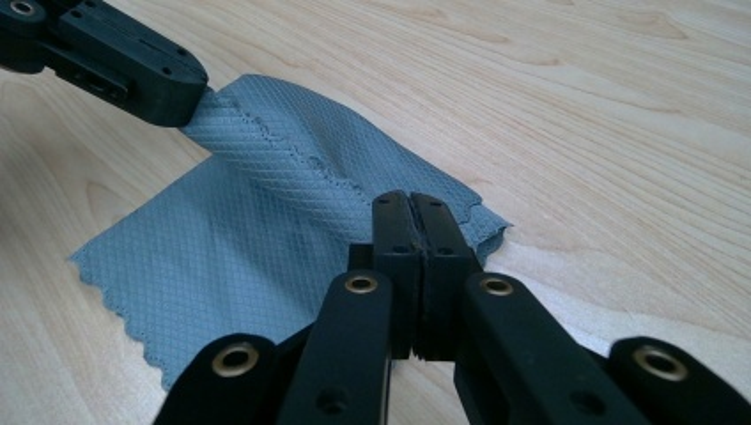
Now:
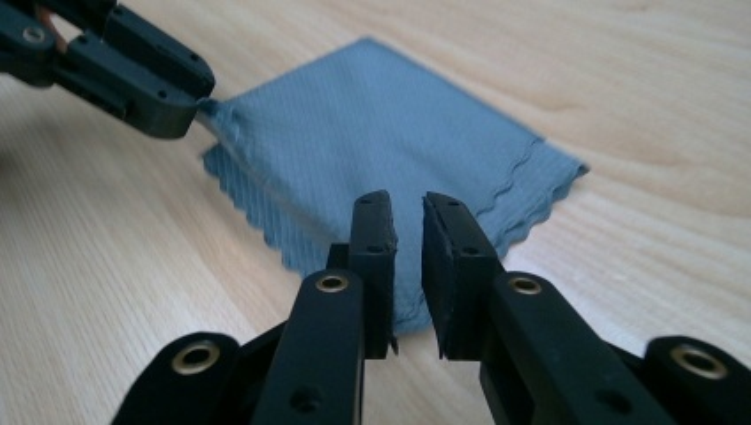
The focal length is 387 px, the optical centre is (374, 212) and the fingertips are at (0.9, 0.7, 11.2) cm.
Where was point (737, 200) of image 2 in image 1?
[629, 293]
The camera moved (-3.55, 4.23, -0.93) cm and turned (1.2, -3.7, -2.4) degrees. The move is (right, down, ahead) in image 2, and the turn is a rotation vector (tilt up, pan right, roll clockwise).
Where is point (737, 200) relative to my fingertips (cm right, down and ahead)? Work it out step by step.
Same point in image 1: (629, 293)
Lens distortion: small
Corrected for the turn = (629, 293) rotated by (-1.2, 3.7, 2.4) degrees = (664, 317)
Parallax in y = 317 − 200 = 117 px
Pixels from centre = 317 − 212 = 105 px
Depth = (focal length × move down − pixels from centre × move ahead) ÷ parallax = (387 × 4.23 − 105 × (-0.93)) ÷ 117 = (1637.01 − (-97.65)) ÷ 117 = 1734.66 ÷ 117 = 14.8 cm
Right of the camera = (x − centre x) × depth ÷ focal length = (737 − 374) × 14.8 ÷ 387 = 13.9 cm
Down from the camera = (y − centre y) × depth ÷ focal length = (200 − 212) × 14.8 ÷ 387 = -0.5 cm
From the fingertips = (right, down, depth) − fingertips = (13.9, -0.5, 14.8) − (0.9, 0.7, 11.2) = (13.0, -1.2, 3.6) cm
Would the fingertips close on that exact spot? no
